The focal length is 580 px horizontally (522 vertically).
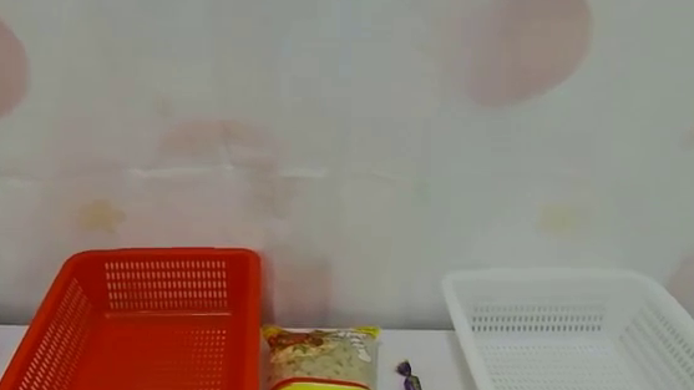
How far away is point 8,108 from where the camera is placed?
25.98 inches

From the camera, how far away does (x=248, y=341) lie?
2.140ft

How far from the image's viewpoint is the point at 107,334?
0.807 metres

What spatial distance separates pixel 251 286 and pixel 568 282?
426 millimetres

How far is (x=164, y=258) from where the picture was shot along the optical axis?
808 millimetres

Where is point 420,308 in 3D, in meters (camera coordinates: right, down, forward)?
(0.104, 0.185, 0.874)

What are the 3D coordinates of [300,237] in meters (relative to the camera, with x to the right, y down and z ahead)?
(-0.066, 0.066, 0.813)

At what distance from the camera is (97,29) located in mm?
624

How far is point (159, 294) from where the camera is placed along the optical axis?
819 mm

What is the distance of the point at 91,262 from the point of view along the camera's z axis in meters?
0.790

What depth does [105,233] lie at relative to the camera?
2.637 ft

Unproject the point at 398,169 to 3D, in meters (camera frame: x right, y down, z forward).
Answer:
(0.062, -0.035, 0.749)

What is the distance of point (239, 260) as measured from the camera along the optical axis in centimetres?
79.1
